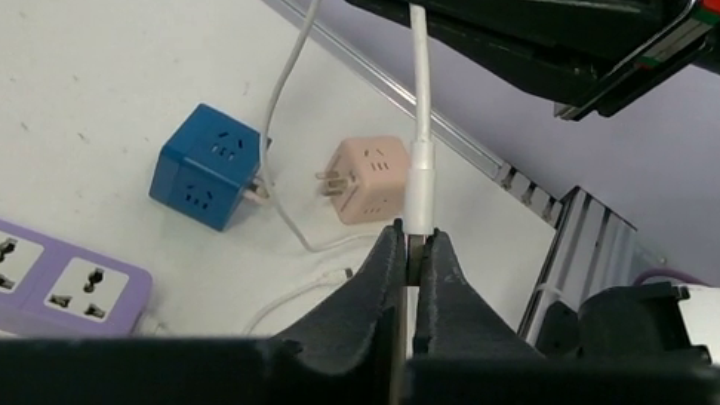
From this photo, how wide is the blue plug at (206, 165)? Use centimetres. Close to 6 centimetres.
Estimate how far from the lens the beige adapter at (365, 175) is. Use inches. Around 19 inches.
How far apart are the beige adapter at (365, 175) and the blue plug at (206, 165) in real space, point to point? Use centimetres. That's roughly 12 centimetres.
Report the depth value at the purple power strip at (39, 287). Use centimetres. Roughly 33 centimetres.
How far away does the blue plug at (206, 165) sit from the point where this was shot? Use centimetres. 40 centimetres or so.
